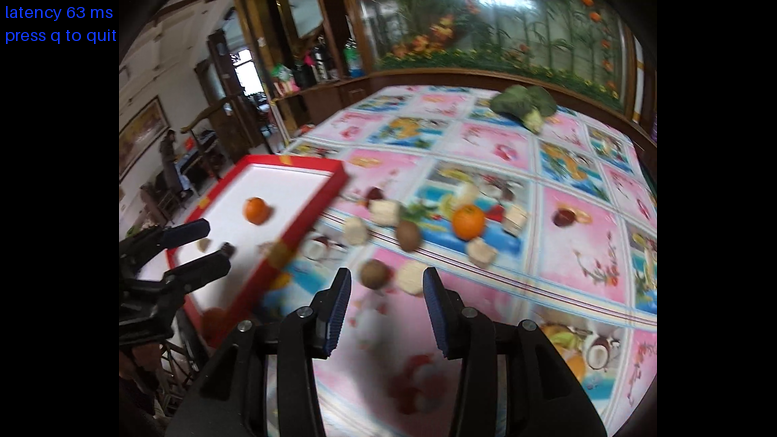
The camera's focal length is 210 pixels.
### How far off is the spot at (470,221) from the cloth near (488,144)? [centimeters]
18.5cm

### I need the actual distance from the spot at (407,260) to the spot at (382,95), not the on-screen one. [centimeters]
53.5cm

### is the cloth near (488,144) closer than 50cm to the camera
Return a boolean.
True

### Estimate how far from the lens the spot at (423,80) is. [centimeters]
105.8cm

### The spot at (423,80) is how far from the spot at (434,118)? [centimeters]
98.5cm

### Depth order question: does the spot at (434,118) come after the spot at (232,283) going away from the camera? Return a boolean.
True

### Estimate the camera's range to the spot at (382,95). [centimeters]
52.6cm

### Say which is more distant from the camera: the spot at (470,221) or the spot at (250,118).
The spot at (250,118)

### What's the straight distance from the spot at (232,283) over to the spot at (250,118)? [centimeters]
120.9cm

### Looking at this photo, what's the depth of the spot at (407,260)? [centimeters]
17.3cm

